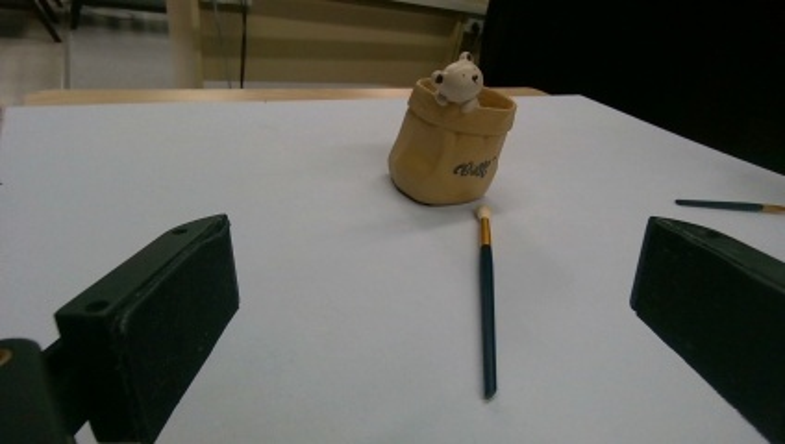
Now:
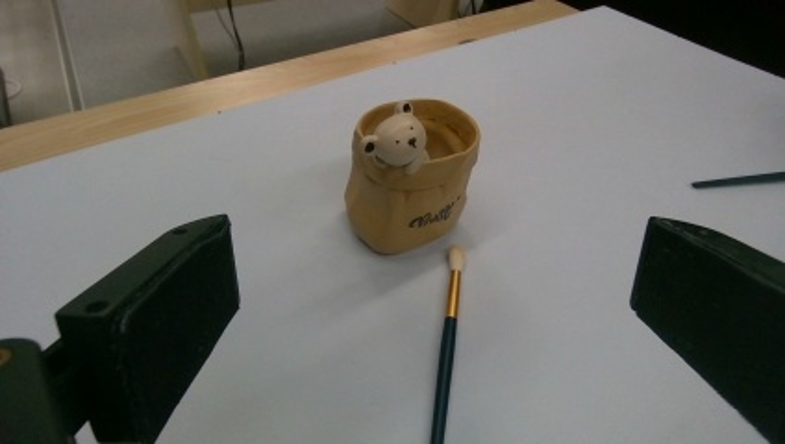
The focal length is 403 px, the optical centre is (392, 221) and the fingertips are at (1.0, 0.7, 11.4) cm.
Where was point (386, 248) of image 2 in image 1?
[427, 198]
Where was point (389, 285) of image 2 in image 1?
[430, 225]
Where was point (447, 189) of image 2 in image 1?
[488, 143]
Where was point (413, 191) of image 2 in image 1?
[463, 134]
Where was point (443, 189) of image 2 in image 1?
[485, 142]
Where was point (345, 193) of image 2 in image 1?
[389, 155]
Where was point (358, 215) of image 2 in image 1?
[405, 166]
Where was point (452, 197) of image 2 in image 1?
[490, 154]
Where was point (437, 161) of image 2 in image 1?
[487, 110]
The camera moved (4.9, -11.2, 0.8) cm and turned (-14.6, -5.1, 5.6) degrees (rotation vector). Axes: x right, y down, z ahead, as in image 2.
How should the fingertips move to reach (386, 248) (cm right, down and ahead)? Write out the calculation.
Match in image 1: (427, 198)
Lens distortion: small
Without the rotation = (427, 198) rotated by (14.6, 5.1, -5.6) degrees = (459, 85)
Parallax in y = 85 - 248 = -163 px
Pixels from centre = 85 - 221 = -136 px
Depth = (focal length * move down - pixels from centre * move ahead) / parallax = (403 * (-11.2) - (-136) * 0.8) / (-163) = (-4513.6 - (-108.8)) / (-163) = -4404.8 / (-163) = 27.0 cm
Right of the camera = (x - centre x) * depth / focal length = (386 - 392) * 27.0 / 403 = -0.4 cm
Down from the camera = (y - centre y) * depth / focal length = (248 - 221) * 27.0 / 403 = 1.8 cm
Offset = (right, down, depth) - fingertips = (-0.4, 1.8, 27.0) - (1.0, 0.7, 11.4) = (-1.4, 1.1, 15.6) cm
If I closed now, would that point be between the fingertips? no
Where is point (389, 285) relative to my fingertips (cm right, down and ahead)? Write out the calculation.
Match in image 1: (430, 225)
Lens distortion: small
Without the rotation = (430, 225) rotated by (14.6, 5.1, -5.6) degrees = (464, 114)
Parallax in y = 114 - 285 = -171 px
Pixels from centre = 114 - 221 = -107 px
Depth = (focal length * move down - pixels from centre * move ahead) / parallax = (403 * (-11.2) - (-107) * 0.8) / (-171) = (-4513.6 - (-85.6)) / (-171) = -4428 / (-171) = 25.9 cm
Right of the camera = (x - centre x) * depth / focal length = (389 - 392) * 25.9 / 403 = -0.2 cm
Down from the camera = (y - centre y) * depth / focal length = (285 - 221) * 25.9 / 403 = 4.1 cm
Offset = (right, down, depth) - fingertips = (-0.2, 4.1, 25.9) - (1.0, 0.7, 11.4) = (-1.2, 3.4, 14.5) cm
If I closed now, would that point be between the fingertips? no
